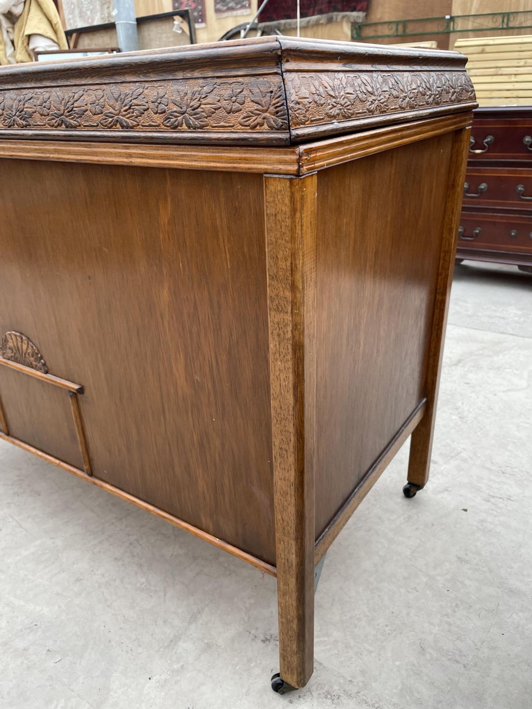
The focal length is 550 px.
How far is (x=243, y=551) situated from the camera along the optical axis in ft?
3.29

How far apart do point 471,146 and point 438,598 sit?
2.38m

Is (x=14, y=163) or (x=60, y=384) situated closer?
(x=14, y=163)

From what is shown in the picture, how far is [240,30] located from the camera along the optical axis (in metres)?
3.36

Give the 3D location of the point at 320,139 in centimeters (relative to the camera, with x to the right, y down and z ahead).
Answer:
(6, -25, 65)

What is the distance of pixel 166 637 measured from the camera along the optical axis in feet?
3.75

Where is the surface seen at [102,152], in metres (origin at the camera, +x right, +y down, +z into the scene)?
(-0.23, -0.29, 0.78)

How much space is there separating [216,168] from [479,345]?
2.01 metres

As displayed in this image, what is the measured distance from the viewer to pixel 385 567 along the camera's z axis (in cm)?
131

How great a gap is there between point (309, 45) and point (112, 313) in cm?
55

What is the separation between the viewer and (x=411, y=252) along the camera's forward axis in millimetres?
1095

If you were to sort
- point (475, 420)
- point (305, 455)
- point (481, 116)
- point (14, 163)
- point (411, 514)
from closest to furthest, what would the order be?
point (305, 455)
point (14, 163)
point (411, 514)
point (475, 420)
point (481, 116)

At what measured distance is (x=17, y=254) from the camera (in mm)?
1082

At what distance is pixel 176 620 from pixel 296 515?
0.53 m

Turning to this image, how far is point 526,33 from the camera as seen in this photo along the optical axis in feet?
9.49

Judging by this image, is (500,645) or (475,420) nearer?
(500,645)

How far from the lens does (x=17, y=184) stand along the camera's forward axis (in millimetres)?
989

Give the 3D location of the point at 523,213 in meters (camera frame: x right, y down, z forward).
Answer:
(1.35, -0.73, 2.86)

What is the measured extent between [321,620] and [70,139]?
1047 millimetres

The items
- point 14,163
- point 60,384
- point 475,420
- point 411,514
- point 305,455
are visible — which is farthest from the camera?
point 475,420

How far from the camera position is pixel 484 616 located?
1.17m

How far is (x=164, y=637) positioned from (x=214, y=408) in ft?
1.86

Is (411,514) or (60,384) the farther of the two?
(411,514)
